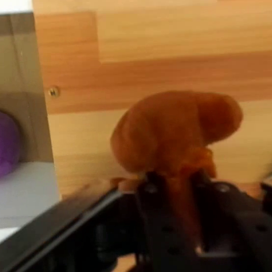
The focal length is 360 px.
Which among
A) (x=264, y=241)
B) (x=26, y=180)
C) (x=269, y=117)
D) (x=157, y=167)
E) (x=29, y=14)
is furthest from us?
(x=26, y=180)

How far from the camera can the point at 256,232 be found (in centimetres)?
9.8

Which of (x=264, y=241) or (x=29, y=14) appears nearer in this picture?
(x=264, y=241)

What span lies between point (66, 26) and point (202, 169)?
0.404ft

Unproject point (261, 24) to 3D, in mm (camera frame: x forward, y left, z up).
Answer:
(220, -74, 66)

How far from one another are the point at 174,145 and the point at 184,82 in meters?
0.093

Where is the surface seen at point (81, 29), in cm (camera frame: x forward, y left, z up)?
(21.5, 3.3, 6.4)

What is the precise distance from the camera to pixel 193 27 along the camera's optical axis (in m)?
0.218

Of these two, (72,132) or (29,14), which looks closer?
(72,132)

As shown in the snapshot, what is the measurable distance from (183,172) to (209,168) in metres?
0.013

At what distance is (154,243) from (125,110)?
0.502ft

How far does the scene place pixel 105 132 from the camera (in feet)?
0.798

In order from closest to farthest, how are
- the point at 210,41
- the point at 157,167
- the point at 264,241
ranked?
the point at 264,241 → the point at 157,167 → the point at 210,41

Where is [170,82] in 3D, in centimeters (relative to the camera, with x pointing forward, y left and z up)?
(23.1, -2.2, 3.4)

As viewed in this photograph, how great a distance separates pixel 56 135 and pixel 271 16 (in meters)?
0.152

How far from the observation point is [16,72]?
0.318 meters

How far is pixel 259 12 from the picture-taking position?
217mm

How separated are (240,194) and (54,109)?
5.69 inches

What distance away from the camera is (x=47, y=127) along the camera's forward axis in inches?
13.71

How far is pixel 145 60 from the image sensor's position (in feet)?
0.736

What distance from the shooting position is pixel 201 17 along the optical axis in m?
0.215

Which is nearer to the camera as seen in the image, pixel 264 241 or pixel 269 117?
pixel 264 241

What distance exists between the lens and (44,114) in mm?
342
